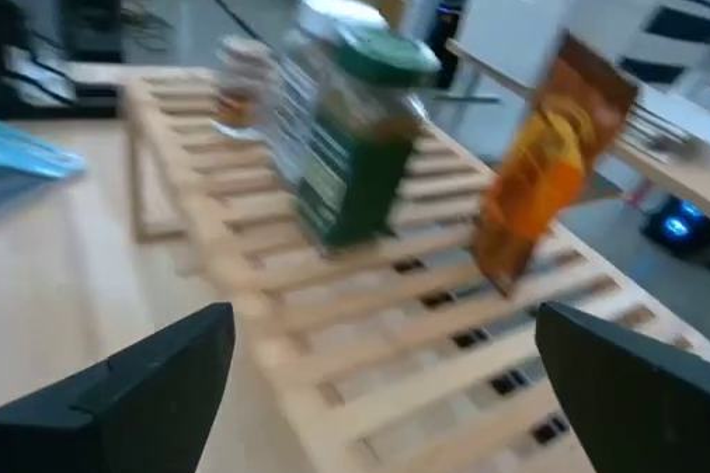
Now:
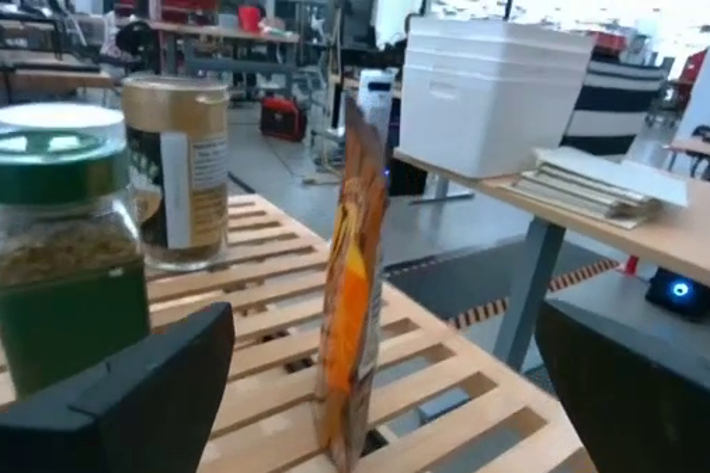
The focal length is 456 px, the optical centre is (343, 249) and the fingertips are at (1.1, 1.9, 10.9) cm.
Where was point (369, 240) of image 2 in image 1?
[594, 150]
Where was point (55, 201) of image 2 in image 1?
[385, 84]
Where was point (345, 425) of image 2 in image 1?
[521, 263]
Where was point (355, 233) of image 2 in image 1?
[576, 141]
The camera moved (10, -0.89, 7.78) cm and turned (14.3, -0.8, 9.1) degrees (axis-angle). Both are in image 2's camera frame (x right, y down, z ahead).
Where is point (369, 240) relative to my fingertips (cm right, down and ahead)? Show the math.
Same point in image 1: (594, 150)
Lens distortion: small
Without the rotation = (594, 150) rotated by (-14.3, 0.8, -9.1) degrees = (585, 227)
Parallax in x = 585 - 369 = 216 px
Pixels from centre = 585 - 343 = 242 px
Depth = (focal length * move right - pixels from centre * move ahead) / parallax = (456 * 10 - 242 * 7.78) / 216 = (4560 - 1882.76) / 216 = 2677.24 / 216 = 12.4 cm
Right of the camera = (x - centre x) * depth / focal length = (369 - 343) * 12.4 / 456 = 0.7 cm
Down from the camera = (y - centre y) * depth / focal length = (240 - 249) * 12.4 / 456 = -0.2 cm
Offset = (right, down, depth) - fingertips = (0.7, -0.2, 12.4) - (1.1, 1.9, 10.9) = (-0.4, -2.1, 1.5) cm
If I closed now, would that point be between the fingertips? no
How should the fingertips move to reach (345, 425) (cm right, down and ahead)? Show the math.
Same point in image 1: (521, 263)
Lens distortion: small
Without the rotation = (521, 263) rotated by (-14.3, 0.8, -9.1) degrees = (543, 350)
Parallax in x = 543 - 345 = 198 px
Pixels from centre = 543 - 343 = 200 px
Depth = (focal length * move right - pixels from centre * move ahead) / parallax = (456 * 10 - 200 * 7.78) / 198 = (4560 - 1556) / 198 = 3004 / 198 = 15.2 cm
Right of the camera = (x - centre x) * depth / focal length = (345 - 343) * 15.2 / 456 = 0.1 cm
Down from the camera = (y - centre y) * depth / focal length = (425 - 249) * 15.2 / 456 = 5.9 cm
Offset = (right, down, depth) - fingertips = (0.1, 5.9, 15.2) - (1.1, 1.9, 10.9) = (-1.0, 4.0, 4.3) cm
If I closed now, would that point be between the fingertips? no
